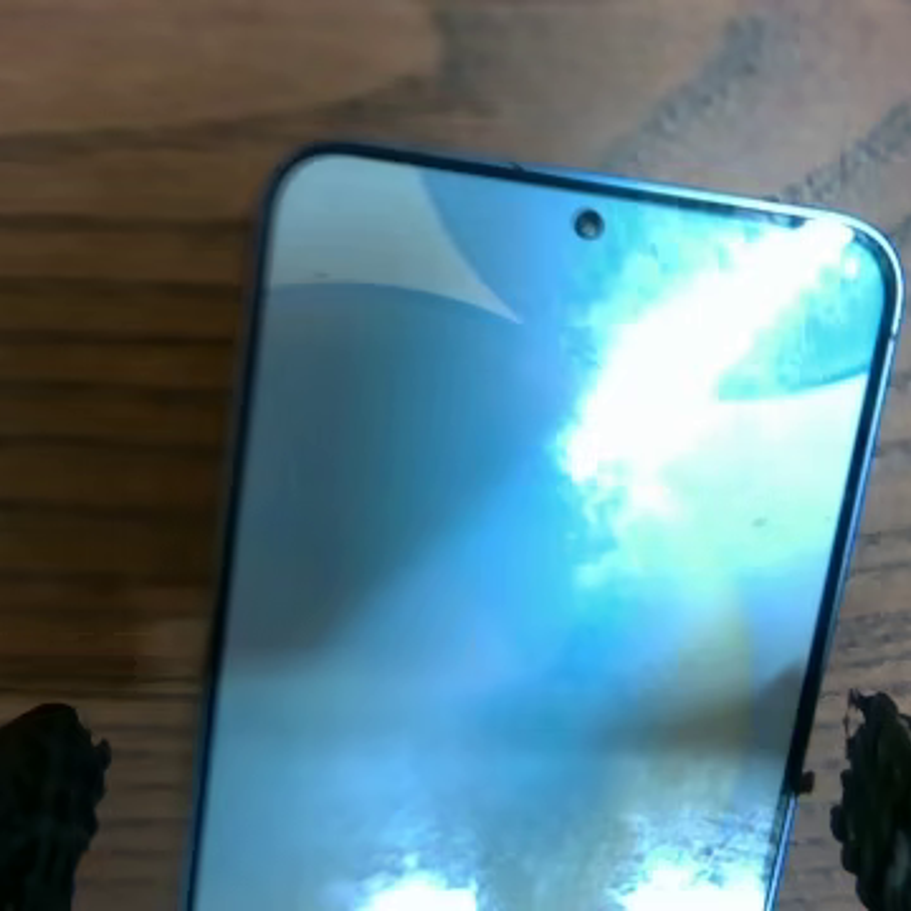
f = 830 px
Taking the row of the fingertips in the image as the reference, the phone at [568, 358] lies above it.
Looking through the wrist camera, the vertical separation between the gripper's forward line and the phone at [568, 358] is 40 mm up.
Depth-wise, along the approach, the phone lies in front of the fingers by 21 mm.
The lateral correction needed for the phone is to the right.
